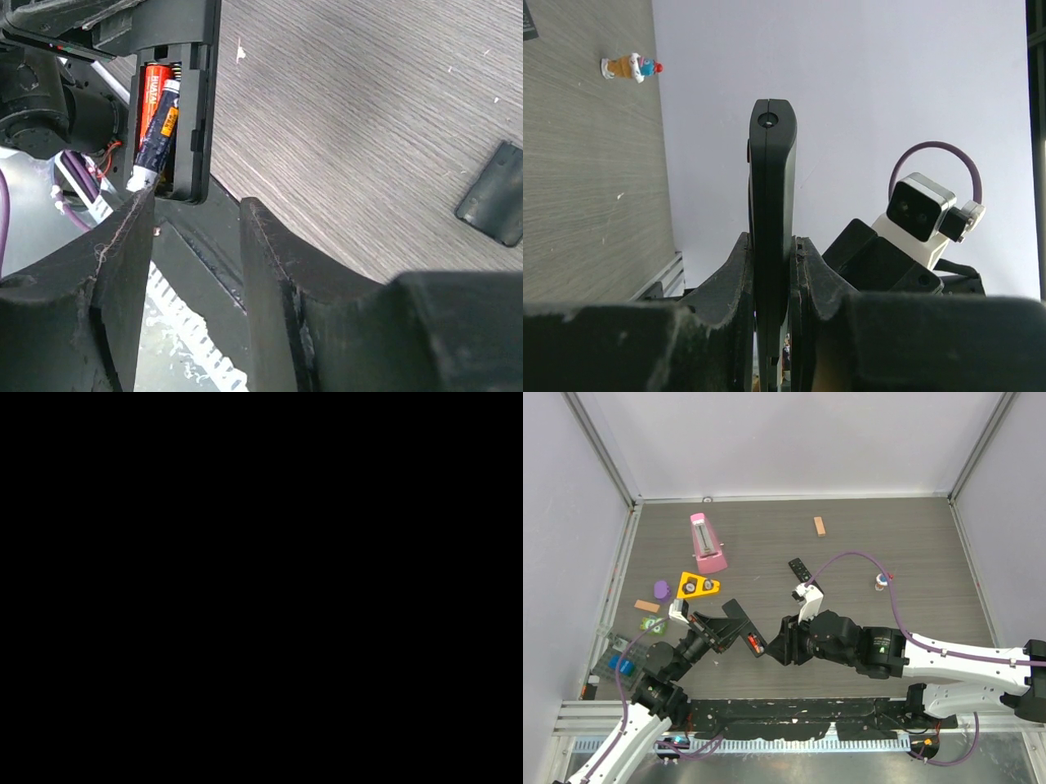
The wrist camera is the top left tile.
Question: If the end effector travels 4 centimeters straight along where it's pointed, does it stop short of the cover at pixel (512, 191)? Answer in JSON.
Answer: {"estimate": true}

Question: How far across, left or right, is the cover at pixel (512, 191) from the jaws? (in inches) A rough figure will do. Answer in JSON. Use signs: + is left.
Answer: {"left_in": -7}

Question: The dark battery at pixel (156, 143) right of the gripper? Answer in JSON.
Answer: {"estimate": false}

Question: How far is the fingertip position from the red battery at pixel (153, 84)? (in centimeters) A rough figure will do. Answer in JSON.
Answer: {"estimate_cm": 5}

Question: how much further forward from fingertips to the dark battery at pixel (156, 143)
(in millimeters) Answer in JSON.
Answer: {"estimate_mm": 20}

